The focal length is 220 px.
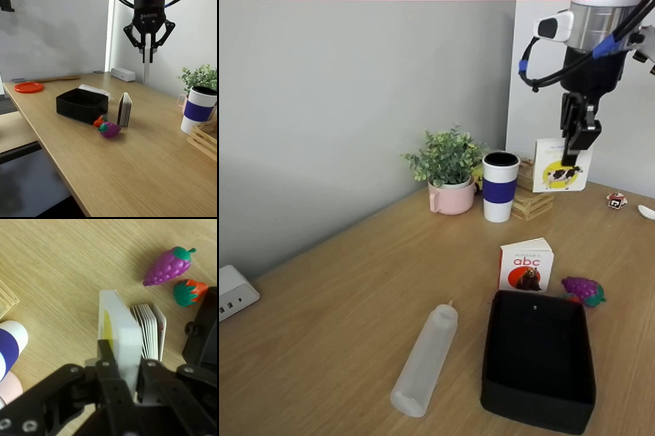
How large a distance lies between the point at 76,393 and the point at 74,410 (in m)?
0.011

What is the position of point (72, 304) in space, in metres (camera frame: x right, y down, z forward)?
(-0.068, -0.044, 0.410)

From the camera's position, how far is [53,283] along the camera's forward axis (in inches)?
15.65

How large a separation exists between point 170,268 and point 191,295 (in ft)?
0.176

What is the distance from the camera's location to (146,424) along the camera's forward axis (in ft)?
0.284

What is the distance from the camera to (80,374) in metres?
0.115

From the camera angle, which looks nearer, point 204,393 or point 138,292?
point 204,393

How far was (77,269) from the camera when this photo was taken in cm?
38.9

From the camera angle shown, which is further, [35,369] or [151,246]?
[35,369]

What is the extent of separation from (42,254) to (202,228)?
261 millimetres

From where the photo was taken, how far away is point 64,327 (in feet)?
1.395

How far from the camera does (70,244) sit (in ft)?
1.232

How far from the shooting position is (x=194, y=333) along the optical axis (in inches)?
15.09

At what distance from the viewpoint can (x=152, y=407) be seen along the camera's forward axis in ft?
0.323

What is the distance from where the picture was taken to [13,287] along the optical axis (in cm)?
40.1

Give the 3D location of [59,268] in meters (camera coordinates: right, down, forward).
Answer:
(-0.089, -0.106, 0.389)

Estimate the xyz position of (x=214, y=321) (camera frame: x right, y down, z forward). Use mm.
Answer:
(152, -9, 345)

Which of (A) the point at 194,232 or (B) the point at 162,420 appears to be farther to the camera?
(A) the point at 194,232

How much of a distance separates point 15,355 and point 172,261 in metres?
0.290

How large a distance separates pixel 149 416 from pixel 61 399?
0.132ft

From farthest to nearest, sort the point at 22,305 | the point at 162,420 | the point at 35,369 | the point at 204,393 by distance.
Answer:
the point at 35,369 > the point at 22,305 > the point at 204,393 > the point at 162,420

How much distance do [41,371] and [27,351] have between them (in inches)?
2.07

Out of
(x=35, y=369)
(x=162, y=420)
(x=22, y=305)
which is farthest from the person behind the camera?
(x=35, y=369)
